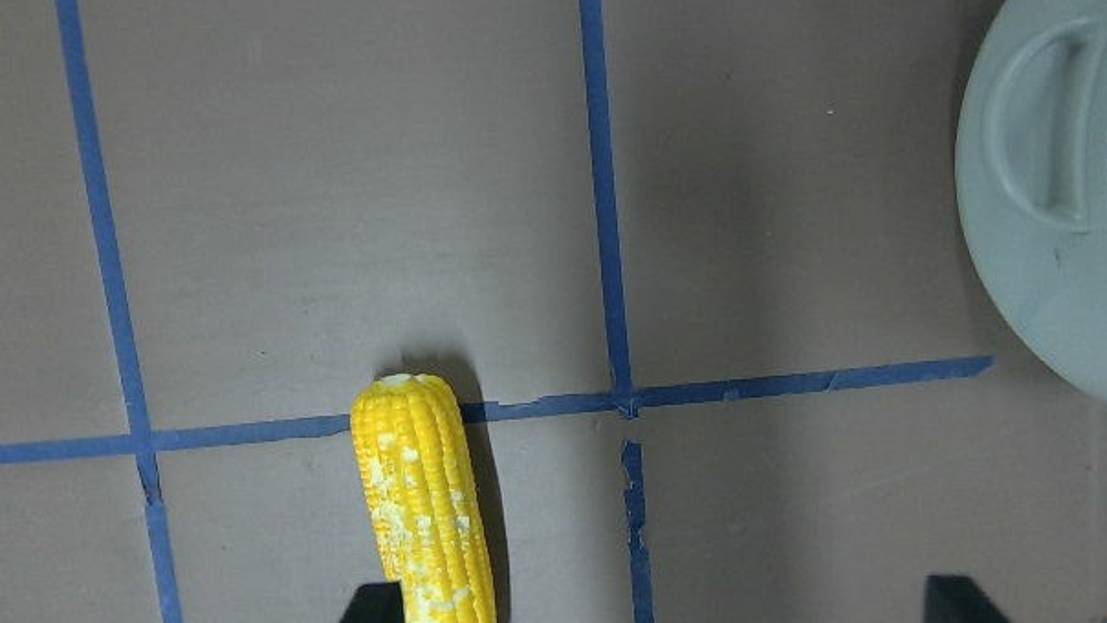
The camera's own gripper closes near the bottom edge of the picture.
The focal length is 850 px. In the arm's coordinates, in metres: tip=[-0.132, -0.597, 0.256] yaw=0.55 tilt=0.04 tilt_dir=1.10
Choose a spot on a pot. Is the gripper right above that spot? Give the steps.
Pot: pixel (1063, 218)
Spot straight below the gripper: (603, 363)
Error right in the image ≈ 0.152 m
Error up in the image ≈ 0.068 m
Image right, in the arm's axes = (cos(yaw), sin(yaw)) = (cos(0.55), sin(0.55)) = (0.853, 0.523)
Image up, in the arm's axes = (-sin(yaw), cos(yaw)) = (-0.523, 0.853)
Move = error right × image right + error up × image up = 0.152 × (0.853, 0.523) + 0.068 × (-0.523, 0.853) = (0.094, 0.138) m
Goal = tip + move = (-0.132, -0.597) + (0.094, 0.138) = (-0.038, -0.459) m
Length of the move = √(0.094² + 0.138²) = 0.167 m
Lined up (within 0.02 m)? 0.167 ≥ 0.02, so no
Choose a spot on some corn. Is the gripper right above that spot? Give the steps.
Corn: pixel (426, 539)
Spot straight below the gripper: (603, 363)
Error right in the image ≈ -0.083 m
Error up in the image ≈ -0.070 m
Image right, in the arm's axes = (cos(yaw), sin(yaw)) = (cos(0.55), sin(0.55)) = (0.853, 0.523)
Image up, in the arm's axes = (-sin(yaw), cos(yaw)) = (-0.523, 0.853)
Move = error right × image right + error up × image up = -0.083 × (0.853, 0.523) + (-0.070) × (-0.523, 0.853) = (-0.034, -0.103) m
Goal = tip + move = (-0.132, -0.597) + (-0.034, -0.103) = (-0.166, -0.700) m
Length of the move = √((-0.034)² + (-0.103)²) = 0.108 m
Lined up (within 0.02 m)? 0.108 ≥ 0.02, so no
